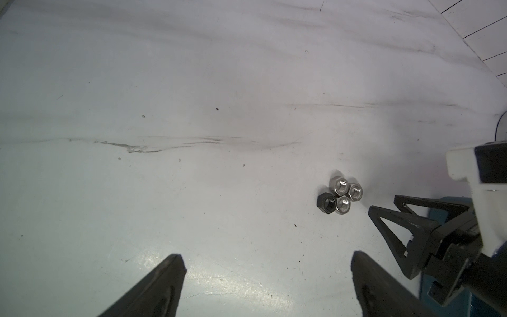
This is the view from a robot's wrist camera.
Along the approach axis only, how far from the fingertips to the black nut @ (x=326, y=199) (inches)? 5.4 in
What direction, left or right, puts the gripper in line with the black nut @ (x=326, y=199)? right
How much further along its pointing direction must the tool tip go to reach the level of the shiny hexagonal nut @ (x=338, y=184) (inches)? 6.0 in
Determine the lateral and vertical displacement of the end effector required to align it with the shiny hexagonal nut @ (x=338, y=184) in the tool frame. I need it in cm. 11.4 cm right / 5.8 cm down
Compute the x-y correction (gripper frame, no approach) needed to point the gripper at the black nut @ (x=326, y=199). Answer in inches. 3.7 in right / 2.9 in down
